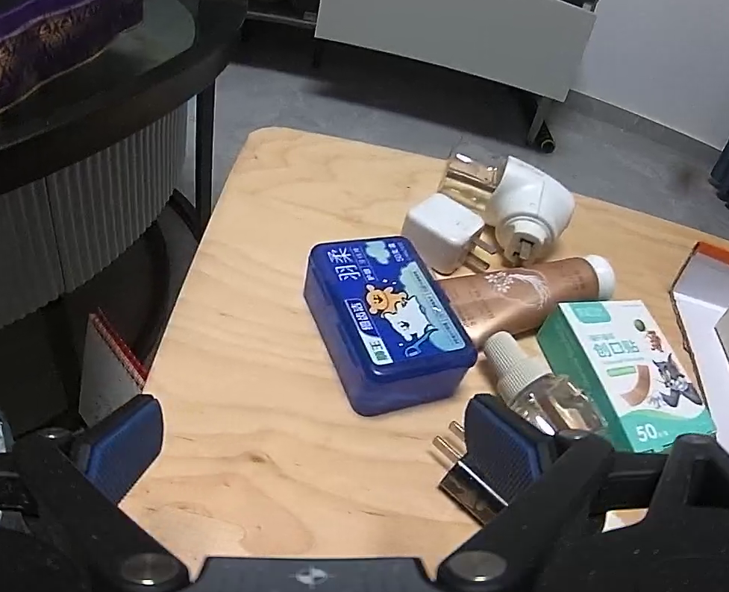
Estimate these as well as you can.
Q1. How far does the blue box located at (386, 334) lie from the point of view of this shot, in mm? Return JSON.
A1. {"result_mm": 251}

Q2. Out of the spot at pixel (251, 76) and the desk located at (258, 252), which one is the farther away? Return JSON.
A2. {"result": "spot at pixel (251, 76)"}

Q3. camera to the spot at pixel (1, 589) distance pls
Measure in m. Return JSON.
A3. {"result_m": 0.047}

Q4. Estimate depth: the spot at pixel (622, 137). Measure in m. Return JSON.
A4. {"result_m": 1.627}

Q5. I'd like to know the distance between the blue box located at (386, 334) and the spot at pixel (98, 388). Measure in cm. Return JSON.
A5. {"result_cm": 41.1}

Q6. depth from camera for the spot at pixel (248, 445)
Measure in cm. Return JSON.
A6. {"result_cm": 23.0}

